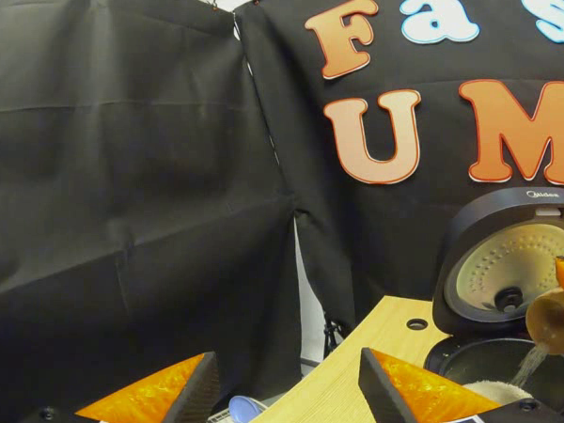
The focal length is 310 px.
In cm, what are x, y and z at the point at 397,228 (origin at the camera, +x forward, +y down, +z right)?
(91.8, 6.1, 37.2)

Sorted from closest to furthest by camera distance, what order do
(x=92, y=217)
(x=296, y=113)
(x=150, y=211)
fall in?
(x=92, y=217) < (x=150, y=211) < (x=296, y=113)

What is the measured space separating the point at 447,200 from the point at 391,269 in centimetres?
35.7

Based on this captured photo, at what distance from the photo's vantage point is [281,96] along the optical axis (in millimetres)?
1068

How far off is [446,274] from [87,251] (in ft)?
2.062

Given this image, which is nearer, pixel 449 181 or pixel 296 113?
pixel 449 181

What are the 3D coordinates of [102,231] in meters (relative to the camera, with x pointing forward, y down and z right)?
(0.555, 0.044, -0.380)

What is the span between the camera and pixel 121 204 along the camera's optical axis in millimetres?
602

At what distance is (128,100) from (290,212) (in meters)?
0.765

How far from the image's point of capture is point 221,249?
857mm

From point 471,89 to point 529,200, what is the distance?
58.5 cm

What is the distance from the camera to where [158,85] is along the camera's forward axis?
0.713 metres

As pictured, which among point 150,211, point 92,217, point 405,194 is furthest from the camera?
point 405,194

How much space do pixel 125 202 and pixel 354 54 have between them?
83.9 centimetres

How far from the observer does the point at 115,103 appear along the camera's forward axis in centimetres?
59.5

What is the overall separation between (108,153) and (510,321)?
84.5 cm

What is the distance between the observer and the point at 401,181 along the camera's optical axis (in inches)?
33.88

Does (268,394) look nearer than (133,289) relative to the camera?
No

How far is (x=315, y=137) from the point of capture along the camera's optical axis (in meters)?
1.066

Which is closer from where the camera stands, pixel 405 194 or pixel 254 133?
pixel 405 194

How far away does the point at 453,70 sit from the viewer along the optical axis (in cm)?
63.8

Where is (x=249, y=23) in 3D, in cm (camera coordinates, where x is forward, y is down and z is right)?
(103.7, -90.6, -13.5)

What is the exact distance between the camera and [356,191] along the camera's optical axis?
100.8cm
